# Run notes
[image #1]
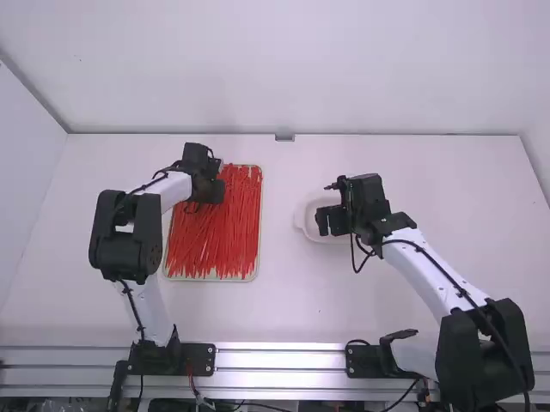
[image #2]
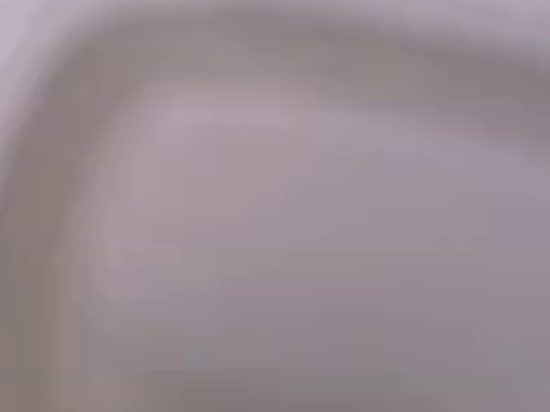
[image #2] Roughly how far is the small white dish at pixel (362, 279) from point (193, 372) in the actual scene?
They're about 5.2 centimetres apart.
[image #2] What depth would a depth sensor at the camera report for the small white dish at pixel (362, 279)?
The depth is 22.7 centimetres.
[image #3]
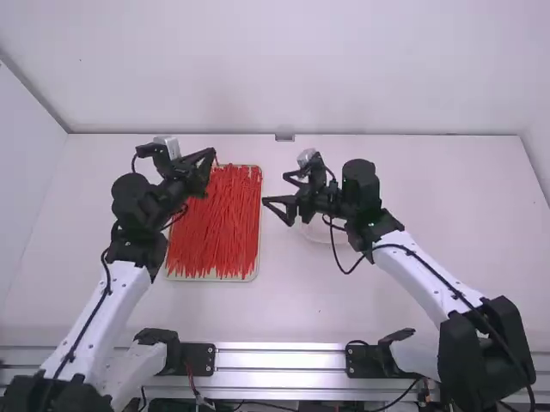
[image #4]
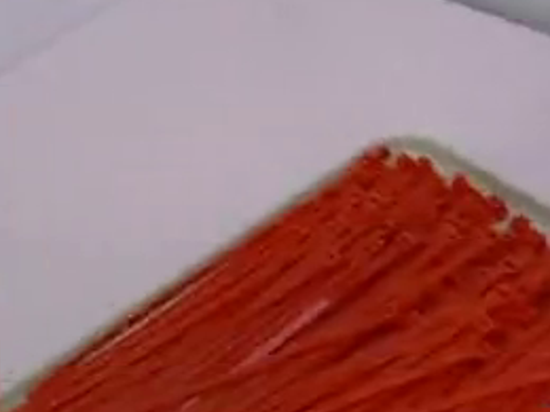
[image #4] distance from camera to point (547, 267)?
It's 43.3 centimetres away.
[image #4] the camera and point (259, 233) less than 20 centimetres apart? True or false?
False
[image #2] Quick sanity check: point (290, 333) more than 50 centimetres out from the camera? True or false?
False
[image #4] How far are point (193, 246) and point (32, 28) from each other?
Looks like 38.1 centimetres.
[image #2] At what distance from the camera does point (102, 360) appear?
About 22.5 centimetres from the camera.
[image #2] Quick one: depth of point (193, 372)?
About 22.4 centimetres.
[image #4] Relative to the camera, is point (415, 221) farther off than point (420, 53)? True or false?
False
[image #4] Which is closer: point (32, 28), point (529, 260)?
Going with point (529, 260).
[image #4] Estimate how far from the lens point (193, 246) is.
53.1 centimetres, roughly.
